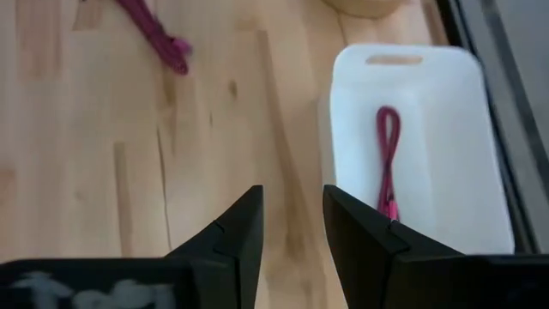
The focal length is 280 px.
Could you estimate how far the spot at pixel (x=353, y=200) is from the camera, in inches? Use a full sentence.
The photo places the spot at pixel (x=353, y=200) at a depth of 3.7 inches.
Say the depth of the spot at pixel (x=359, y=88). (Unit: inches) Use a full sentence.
Relative to the camera, the spot at pixel (x=359, y=88) sits at a depth of 12.2 inches.
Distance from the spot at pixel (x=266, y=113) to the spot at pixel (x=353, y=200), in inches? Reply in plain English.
Straight-line distance, the spot at pixel (x=353, y=200) to the spot at pixel (x=266, y=113): 8.8 inches.
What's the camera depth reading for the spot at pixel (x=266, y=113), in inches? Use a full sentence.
In camera coordinates, the spot at pixel (x=266, y=113) has a depth of 12.1 inches.
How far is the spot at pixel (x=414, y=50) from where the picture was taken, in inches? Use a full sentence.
From where the picture was taken, the spot at pixel (x=414, y=50) is about 10.0 inches away.
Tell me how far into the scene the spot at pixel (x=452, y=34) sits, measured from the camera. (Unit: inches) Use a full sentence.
From the viewpoint of this photo, the spot at pixel (x=452, y=34) is 13.7 inches away.
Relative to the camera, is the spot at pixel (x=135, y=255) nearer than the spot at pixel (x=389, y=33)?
yes
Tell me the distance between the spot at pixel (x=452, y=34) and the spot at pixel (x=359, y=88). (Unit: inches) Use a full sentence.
A string stretched from the spot at pixel (x=452, y=34) to the spot at pixel (x=359, y=88) would measure 6.1 inches.
